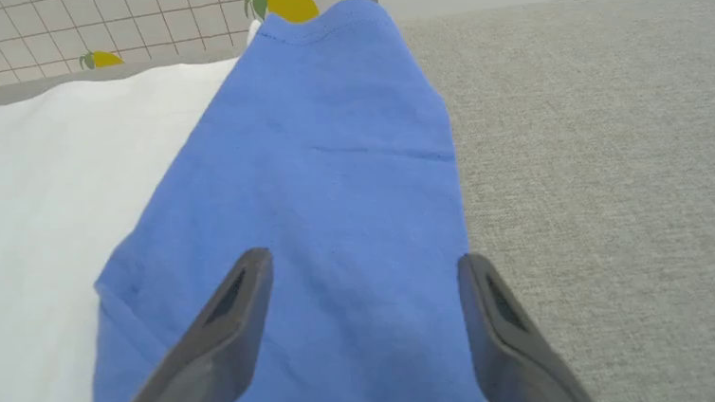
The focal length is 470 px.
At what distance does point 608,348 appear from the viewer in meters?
0.13

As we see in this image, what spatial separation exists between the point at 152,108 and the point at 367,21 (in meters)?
0.12

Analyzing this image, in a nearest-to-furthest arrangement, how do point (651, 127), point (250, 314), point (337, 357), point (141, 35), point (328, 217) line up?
1. point (250, 314)
2. point (337, 357)
3. point (328, 217)
4. point (651, 127)
5. point (141, 35)

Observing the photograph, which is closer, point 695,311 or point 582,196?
point 695,311

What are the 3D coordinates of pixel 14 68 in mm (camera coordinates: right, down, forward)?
(-610, -236, 809)

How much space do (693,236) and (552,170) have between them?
0.164 feet

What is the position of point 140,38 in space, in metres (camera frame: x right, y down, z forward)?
(-0.370, -0.278, 0.793)

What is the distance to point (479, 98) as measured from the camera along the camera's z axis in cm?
21.6

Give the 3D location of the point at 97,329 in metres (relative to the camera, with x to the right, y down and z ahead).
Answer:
(-0.075, 0.037, 0.129)

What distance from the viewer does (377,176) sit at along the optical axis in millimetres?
168

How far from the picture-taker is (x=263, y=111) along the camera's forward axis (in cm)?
20.4

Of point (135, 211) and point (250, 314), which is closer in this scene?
point (250, 314)

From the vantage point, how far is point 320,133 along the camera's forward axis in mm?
194

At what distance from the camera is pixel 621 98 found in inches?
8.18

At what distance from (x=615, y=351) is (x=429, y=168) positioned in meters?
0.08

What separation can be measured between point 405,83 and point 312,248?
0.323 ft

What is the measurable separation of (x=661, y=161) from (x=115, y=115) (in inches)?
9.87

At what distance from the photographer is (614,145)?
185mm

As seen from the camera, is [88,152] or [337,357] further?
[88,152]

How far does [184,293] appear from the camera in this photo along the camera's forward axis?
130 mm

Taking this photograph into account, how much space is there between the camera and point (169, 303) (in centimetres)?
12.7

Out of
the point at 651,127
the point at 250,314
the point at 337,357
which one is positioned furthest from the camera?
the point at 651,127

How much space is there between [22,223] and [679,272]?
23.5 centimetres
